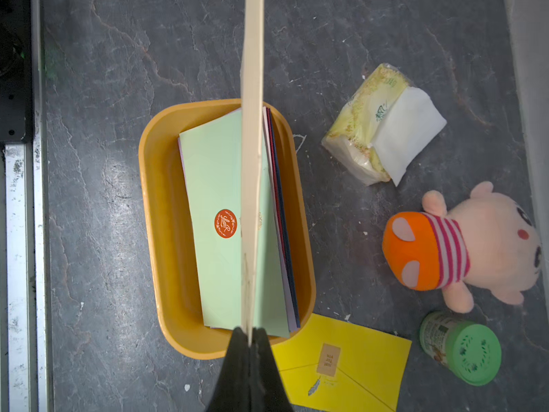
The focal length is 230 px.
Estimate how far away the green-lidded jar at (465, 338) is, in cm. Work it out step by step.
True span ≈ 6.3 cm
Edges: (445, 366), (477, 323)
Span in pixels = √((477 - 445)² + (366 - 323)²) = 54 px
Depth = focal length · true span / span in pixels = 230 · 6.3 / 54 = 26.8 cm
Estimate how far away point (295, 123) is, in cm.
32.7
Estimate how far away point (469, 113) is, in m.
0.365
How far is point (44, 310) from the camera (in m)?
0.272
